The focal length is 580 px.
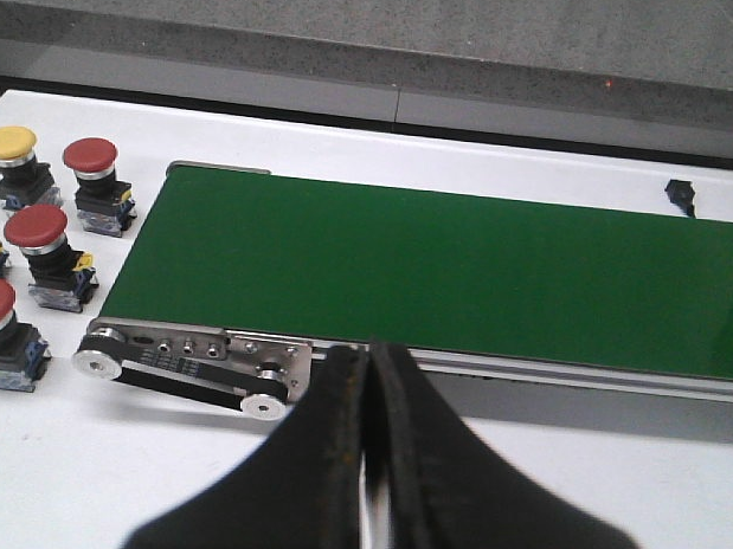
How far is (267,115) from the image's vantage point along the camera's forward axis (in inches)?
24.17

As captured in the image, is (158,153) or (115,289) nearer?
(115,289)

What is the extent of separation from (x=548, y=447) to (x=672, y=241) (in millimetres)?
178

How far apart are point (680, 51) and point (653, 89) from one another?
0.286ft

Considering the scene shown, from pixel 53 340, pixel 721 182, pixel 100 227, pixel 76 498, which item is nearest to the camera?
pixel 76 498

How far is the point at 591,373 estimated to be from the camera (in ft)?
1.152

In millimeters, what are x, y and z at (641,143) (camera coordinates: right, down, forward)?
(289, -138, 609)

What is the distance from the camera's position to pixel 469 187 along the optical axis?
56.4 centimetres

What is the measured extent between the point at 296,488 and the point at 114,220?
446mm

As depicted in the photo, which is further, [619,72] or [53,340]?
[619,72]

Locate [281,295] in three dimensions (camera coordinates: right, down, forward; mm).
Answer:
(-53, 13, 365)

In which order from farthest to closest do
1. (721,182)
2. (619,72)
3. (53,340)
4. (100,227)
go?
(721,182)
(619,72)
(100,227)
(53,340)

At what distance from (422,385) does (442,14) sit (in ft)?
1.941

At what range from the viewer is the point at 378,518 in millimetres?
100

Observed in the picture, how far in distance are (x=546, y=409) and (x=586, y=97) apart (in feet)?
1.067

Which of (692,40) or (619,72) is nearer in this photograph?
(619,72)

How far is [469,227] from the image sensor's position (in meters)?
0.422

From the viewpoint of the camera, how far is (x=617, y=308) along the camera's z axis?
1.251 feet

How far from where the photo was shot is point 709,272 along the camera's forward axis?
0.411 m

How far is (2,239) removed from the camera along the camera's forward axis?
18.28 inches

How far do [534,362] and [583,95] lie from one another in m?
0.334

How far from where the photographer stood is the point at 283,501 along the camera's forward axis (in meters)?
0.064

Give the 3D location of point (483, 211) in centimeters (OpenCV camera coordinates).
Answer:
(8.8, -4.8, 43.5)
